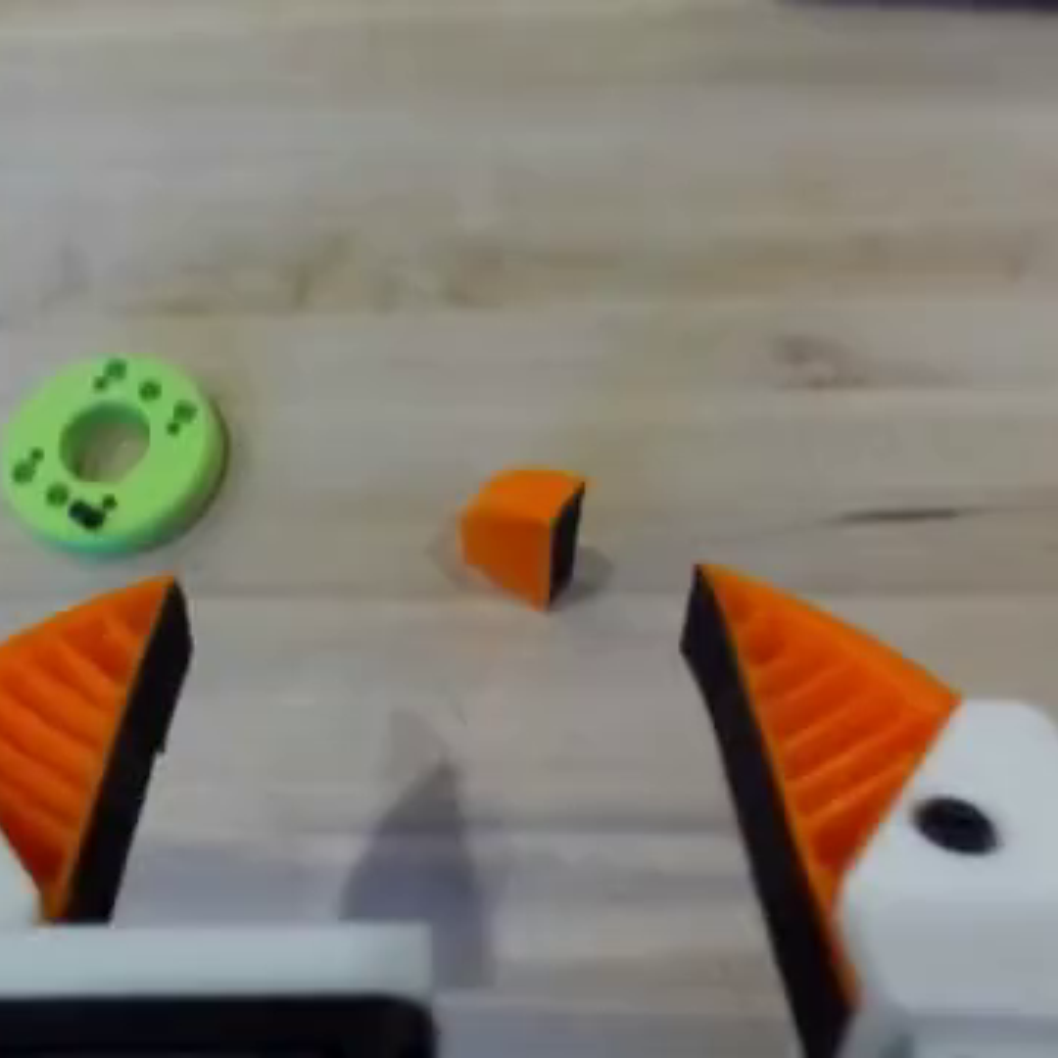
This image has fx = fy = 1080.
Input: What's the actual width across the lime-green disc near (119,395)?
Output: 9.2 centimetres
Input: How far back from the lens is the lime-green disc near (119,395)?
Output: 44.6 centimetres
